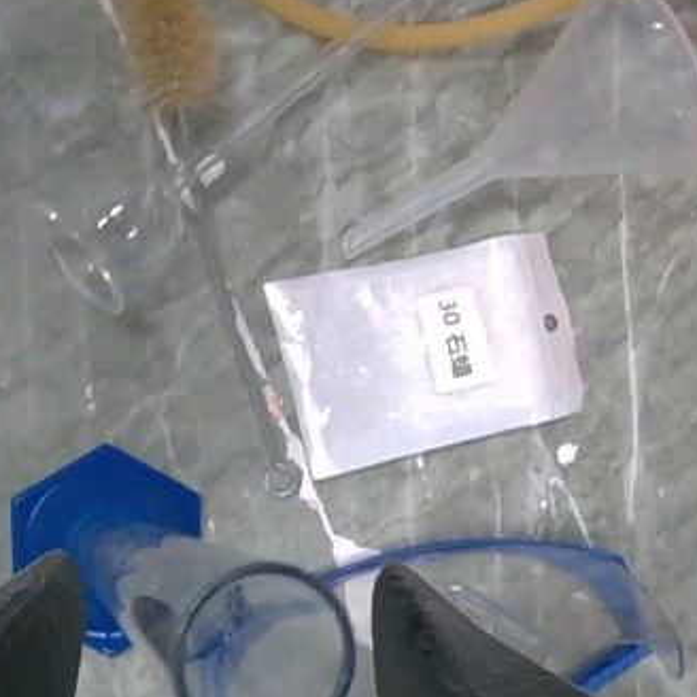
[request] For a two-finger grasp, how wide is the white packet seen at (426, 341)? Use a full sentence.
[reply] Edge to edge, the white packet seen at (426, 341) spans 5.7 centimeters.
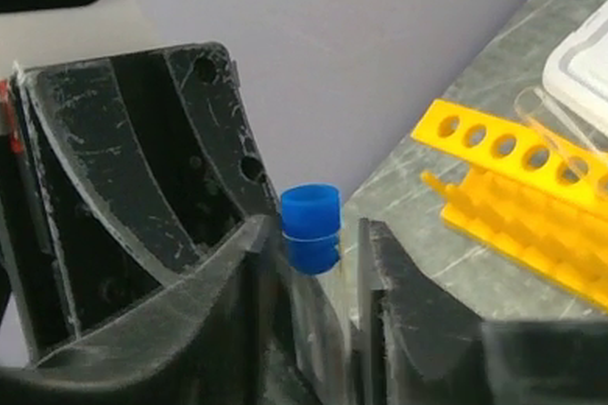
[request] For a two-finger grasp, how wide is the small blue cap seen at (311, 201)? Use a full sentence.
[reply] Edge to edge, the small blue cap seen at (311, 201) spans 1.2 centimeters.
